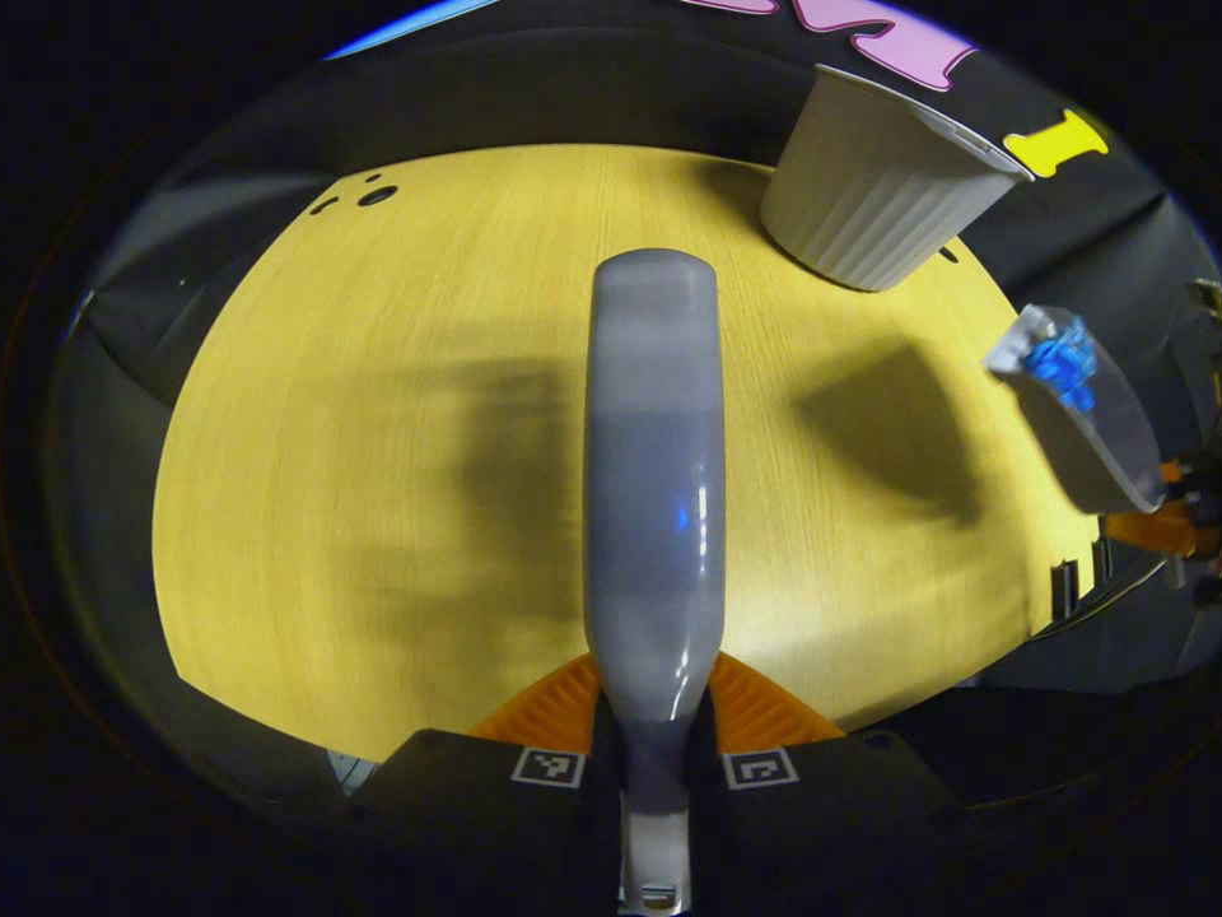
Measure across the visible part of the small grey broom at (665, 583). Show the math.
Actual size ≈ 3.8 cm
Opposite edges: (586, 583), (724, 583)
Size in the image = 724 - 586 = 138 px
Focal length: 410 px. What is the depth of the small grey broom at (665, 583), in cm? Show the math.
Depth = focal length * actual size / size in the image = 410 * 3.8 / 138 = 11.3 cm
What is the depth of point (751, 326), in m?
0.276
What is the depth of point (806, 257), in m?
0.308
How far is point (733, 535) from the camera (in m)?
0.223
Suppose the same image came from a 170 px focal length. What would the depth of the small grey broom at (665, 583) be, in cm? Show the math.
Depth = focal length * actual size / size in the image = 170 * 3.8 / 138 = 4.7 cm
